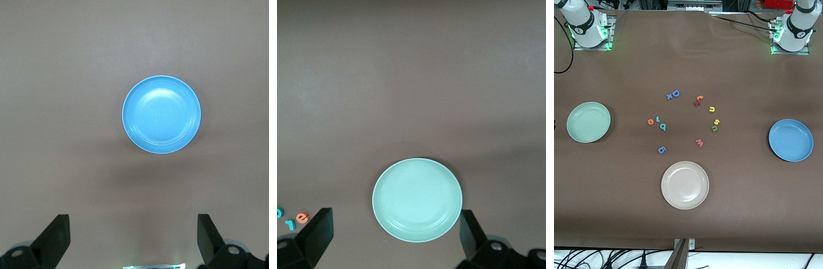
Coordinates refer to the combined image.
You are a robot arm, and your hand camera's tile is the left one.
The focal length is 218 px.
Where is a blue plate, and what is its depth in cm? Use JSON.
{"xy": [162, 114], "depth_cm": 56.3}
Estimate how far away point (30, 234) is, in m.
0.65
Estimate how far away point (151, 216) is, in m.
0.63
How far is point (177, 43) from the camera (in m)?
0.53
